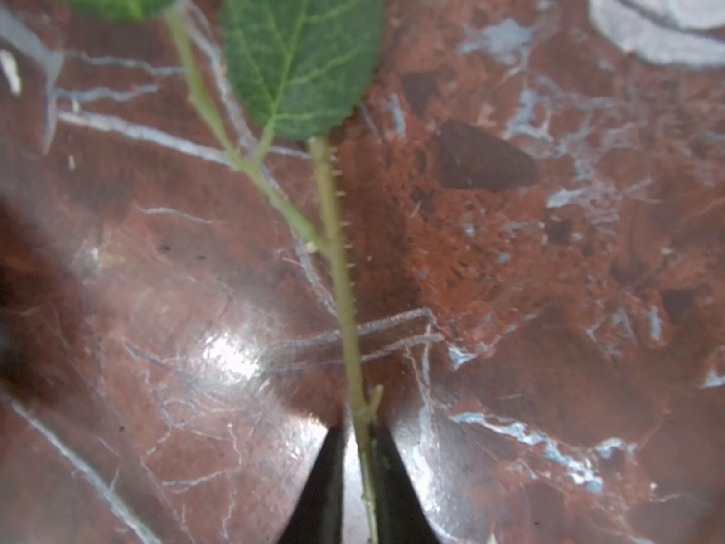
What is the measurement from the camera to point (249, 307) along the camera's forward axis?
0.292 ft

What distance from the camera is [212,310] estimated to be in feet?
0.293

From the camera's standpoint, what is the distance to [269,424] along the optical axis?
0.321 ft

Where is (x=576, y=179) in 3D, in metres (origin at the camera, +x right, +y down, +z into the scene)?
(0.055, -0.022, 0.079)

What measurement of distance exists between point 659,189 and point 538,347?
4.9 cm

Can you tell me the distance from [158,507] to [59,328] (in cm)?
6.6

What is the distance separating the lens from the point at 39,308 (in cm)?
9.0

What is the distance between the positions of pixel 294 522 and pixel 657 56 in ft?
0.415

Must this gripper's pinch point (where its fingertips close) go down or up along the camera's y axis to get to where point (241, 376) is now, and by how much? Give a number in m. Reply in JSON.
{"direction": "up", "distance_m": 0.020}

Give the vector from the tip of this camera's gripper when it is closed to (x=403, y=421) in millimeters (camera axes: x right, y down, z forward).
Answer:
(15, -6, 2)

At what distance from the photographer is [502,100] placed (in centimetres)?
7.6

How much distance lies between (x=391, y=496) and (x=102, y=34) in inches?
4.84

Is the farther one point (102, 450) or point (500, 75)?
point (102, 450)

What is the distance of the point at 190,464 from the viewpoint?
0.102 m

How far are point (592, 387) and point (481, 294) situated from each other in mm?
44

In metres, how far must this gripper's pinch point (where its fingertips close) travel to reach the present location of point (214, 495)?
0.055

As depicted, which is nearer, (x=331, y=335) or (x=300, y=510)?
(x=300, y=510)

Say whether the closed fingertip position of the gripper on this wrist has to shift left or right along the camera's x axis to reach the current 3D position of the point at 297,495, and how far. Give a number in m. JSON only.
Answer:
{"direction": "left", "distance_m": 0.020}

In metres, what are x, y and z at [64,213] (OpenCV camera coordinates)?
(-0.084, -0.015, 0.084)

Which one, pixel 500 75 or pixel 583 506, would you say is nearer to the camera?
pixel 500 75

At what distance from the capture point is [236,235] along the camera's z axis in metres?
0.084

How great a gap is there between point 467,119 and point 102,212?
3.98 inches

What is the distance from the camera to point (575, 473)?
0.326 ft

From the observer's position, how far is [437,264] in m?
0.085

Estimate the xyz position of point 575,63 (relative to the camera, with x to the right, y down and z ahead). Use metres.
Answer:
(0.051, -0.047, 0.073)
